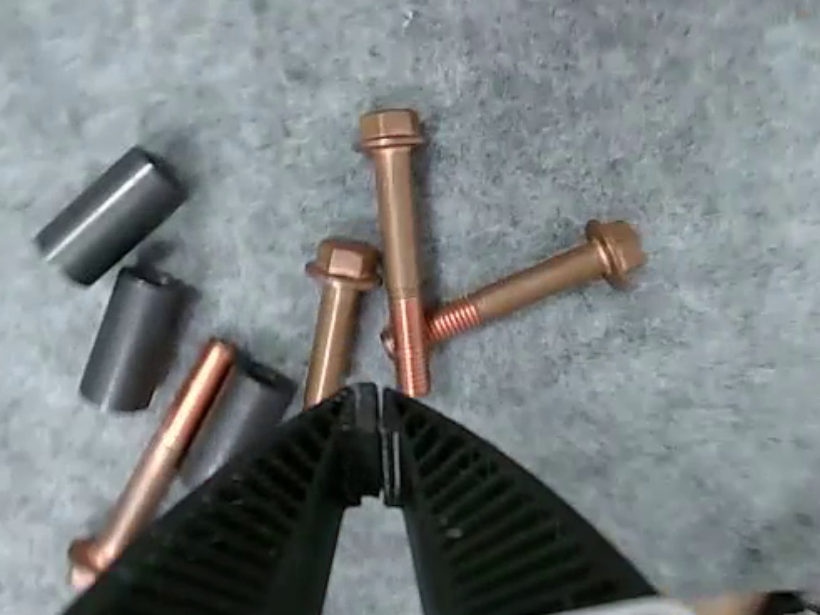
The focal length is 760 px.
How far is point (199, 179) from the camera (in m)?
0.20
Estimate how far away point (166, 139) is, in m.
0.20
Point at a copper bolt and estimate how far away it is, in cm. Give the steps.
Location: (137, 503)
Edge pixels: (74, 586), (235, 348)
Apparent size = sqrt((235 - 74)**2 + (586 - 348)**2) = 287 px
Physical size ~ 8.0 cm
Distance = focal length * physical size / apparent size = 760 * 8.0 / 287 = 21.2 cm
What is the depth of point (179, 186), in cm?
19.0
